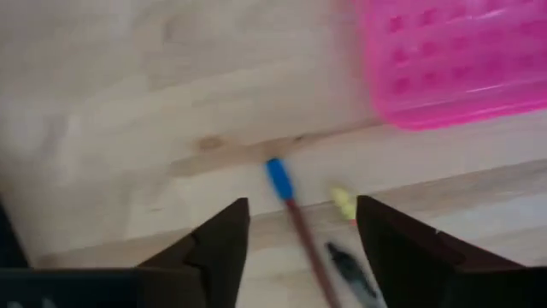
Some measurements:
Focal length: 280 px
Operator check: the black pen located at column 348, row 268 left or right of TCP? Right
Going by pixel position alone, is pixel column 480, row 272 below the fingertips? Yes
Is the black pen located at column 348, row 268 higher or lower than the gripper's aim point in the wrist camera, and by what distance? 7.9cm down
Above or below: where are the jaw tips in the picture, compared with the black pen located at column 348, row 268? Above
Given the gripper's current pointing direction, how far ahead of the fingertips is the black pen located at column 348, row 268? 5.3cm
